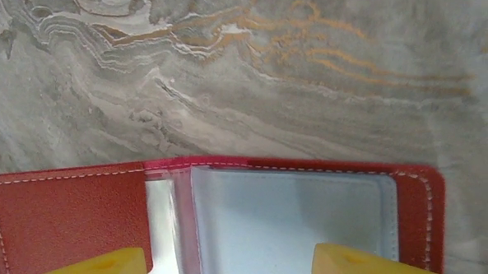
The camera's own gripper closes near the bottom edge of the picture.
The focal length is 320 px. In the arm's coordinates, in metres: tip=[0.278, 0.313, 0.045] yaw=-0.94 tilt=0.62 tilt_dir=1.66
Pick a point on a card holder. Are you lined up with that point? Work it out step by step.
Card holder: pixel (290, 221)
Spot straight below the gripper: (263, 231)
Error right in the image ≈ 0.009 m
Error up in the image ≈ 0.004 m
Image right, in the arm's axes = (cos(yaw), sin(yaw)) = (cos(-0.94), sin(-0.94)) = (0.590, -0.808)
Image up, in the arm's axes = (-sin(yaw), cos(yaw)) = (0.808, 0.590)
Move = error right × image right + error up × image up = 0.009 × (0.590, -0.808) + 0.004 × (0.808, 0.590) = (0.009, -0.005) m
Goal = tip + move = (0.278, 0.313) + (0.009, -0.005) = (0.287, 0.308) m
Distance to move = √(0.009² + (-0.005)²) = 0.010 m
Lined up (within 0.02 m)? 0.010 < 0.02, so yes
